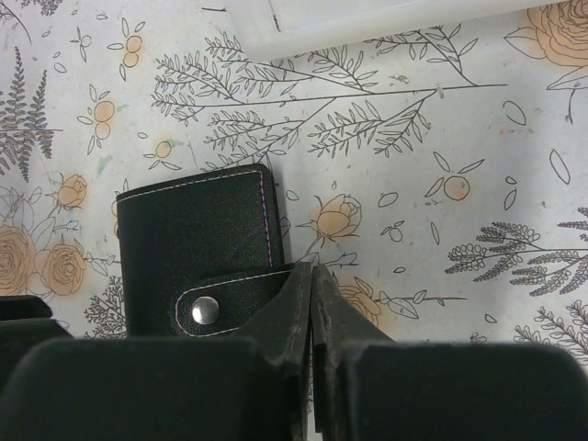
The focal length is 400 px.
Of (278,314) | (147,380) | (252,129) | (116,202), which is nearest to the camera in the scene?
(147,380)

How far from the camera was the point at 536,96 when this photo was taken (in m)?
0.14

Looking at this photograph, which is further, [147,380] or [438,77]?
[438,77]

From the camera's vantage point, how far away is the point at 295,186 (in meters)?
0.17

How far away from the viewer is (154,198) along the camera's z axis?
169 mm

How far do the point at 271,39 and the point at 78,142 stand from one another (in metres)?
0.13

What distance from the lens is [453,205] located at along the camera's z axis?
0.14m

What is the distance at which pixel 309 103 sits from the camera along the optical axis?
0.17m

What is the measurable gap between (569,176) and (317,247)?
9.4 centimetres

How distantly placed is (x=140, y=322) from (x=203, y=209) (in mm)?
55

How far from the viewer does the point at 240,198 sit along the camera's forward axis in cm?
15.8

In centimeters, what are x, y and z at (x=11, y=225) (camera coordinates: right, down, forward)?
(-15.2, 0.3, 22.0)

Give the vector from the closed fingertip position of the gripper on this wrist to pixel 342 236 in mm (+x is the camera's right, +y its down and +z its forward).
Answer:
(12, -14, 8)

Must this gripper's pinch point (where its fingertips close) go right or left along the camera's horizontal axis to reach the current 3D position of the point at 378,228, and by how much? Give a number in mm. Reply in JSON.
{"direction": "right", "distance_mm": 26}

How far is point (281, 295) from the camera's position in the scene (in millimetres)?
109

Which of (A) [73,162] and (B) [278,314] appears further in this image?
(A) [73,162]

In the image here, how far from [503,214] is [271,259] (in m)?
0.09

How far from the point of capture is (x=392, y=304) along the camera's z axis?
0.15 m

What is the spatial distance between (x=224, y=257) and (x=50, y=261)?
11.1 cm

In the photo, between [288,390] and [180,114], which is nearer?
[288,390]

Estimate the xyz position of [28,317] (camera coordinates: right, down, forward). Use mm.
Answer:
(-107, 39, 164)

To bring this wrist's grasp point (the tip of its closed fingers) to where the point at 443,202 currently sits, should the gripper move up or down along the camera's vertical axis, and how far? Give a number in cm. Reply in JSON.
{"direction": "up", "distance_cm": 2.7}

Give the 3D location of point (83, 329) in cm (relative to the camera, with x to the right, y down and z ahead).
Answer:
(-10.3, 5.3, 19.8)

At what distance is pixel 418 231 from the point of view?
0.484 ft

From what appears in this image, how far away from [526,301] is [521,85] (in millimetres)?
77

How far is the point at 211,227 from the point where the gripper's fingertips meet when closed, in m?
0.04

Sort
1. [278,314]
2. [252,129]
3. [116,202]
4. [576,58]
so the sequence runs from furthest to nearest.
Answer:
[116,202] > [252,129] > [576,58] > [278,314]
